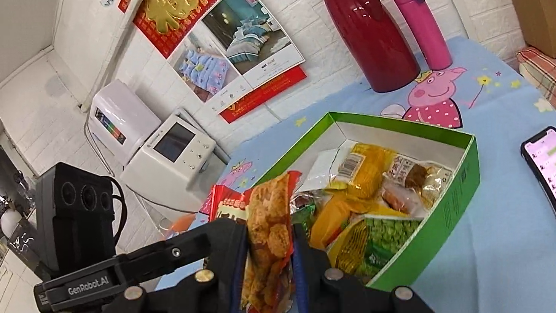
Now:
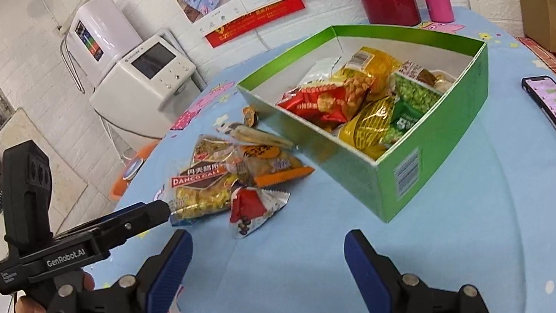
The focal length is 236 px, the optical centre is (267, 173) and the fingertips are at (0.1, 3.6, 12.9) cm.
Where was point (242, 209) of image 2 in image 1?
out of view
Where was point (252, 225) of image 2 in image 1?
out of view
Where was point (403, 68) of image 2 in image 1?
[394, 168]
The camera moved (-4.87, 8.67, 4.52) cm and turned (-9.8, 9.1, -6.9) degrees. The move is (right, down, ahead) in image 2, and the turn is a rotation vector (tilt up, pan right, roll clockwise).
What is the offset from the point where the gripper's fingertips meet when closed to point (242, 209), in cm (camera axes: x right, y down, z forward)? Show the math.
Match in image 1: out of view, so can't triangulate
Depth ~ 20.9 cm
Right of the camera = (x - centre x) * depth / focal length = (242 - 267) * 20.9 / 236 = -2.2 cm
Down from the camera = (y - centre y) * depth / focal length = (209 - 173) * 20.9 / 236 = 3.2 cm
Offset = (right, down, depth) - fingertips = (-2.2, 3.2, 20.9) - (0.1, 3.6, 12.9) = (-2.3, -0.4, 8.0) cm
Would the fingertips close on that exact spot? no
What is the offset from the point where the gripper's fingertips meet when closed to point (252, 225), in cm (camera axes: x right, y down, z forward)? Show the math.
Match in image 1: out of view, so can't triangulate
Depth ~ 21.7 cm
Right of the camera = (x - centre x) * depth / focal length = (252 - 267) * 21.7 / 236 = -1.4 cm
Down from the camera = (y - centre y) * depth / focal length = (225 - 173) * 21.7 / 236 = 4.8 cm
Offset = (right, down, depth) - fingertips = (-1.4, 4.8, 21.7) - (0.1, 3.6, 12.9) = (-1.5, 1.2, 8.8) cm
Would the fingertips close on that exact spot? no
